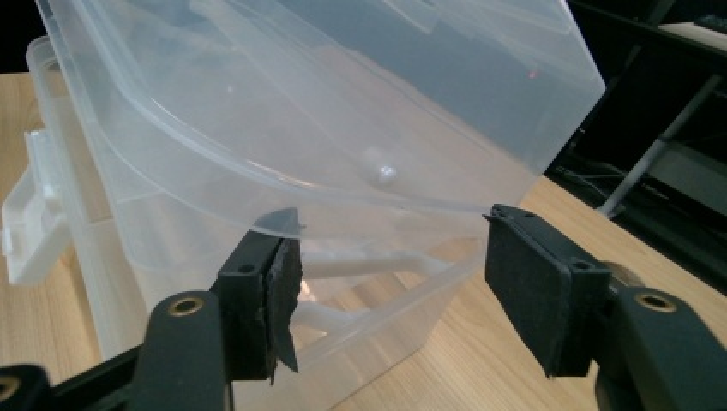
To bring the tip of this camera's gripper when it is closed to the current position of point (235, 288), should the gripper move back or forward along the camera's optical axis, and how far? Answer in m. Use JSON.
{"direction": "back", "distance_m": 0.045}

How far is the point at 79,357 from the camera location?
21.6cm

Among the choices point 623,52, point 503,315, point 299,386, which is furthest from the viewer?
point 623,52

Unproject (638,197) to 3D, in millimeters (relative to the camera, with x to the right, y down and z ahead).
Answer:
(1272, -35, 1705)

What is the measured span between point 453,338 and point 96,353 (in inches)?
8.98

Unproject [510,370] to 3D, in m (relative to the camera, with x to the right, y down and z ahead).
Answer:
(0.102, 0.114, 0.256)

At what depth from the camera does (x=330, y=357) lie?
6.85 inches

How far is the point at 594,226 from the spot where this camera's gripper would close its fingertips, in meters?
0.38

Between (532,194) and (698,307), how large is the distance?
177mm

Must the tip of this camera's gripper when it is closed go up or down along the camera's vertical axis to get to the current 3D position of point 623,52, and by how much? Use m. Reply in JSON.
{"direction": "up", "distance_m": 0.616}

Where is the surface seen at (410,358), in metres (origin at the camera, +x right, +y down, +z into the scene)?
(0.032, 0.103, 0.250)

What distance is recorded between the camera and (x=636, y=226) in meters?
1.54

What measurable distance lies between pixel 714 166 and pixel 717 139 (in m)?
0.21

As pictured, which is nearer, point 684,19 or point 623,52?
point 684,19

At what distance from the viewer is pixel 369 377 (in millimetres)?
228

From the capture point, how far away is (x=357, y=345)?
0.19 m

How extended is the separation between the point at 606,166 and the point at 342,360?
2073mm

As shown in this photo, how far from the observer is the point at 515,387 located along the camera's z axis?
0.25 meters

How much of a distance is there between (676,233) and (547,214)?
5.265ft

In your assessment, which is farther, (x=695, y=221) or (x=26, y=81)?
(x=695, y=221)

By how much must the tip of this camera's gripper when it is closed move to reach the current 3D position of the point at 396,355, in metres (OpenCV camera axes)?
(0.013, 0.088, 0.122)

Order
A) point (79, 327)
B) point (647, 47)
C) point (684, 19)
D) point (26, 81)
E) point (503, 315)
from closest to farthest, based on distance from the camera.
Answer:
1. point (79, 327)
2. point (503, 315)
3. point (26, 81)
4. point (647, 47)
5. point (684, 19)

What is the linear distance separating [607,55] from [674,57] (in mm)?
839

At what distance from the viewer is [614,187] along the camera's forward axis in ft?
5.62

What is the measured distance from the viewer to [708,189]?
1281mm

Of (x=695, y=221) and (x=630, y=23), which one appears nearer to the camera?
(x=630, y=23)

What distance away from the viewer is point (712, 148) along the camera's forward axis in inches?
54.48
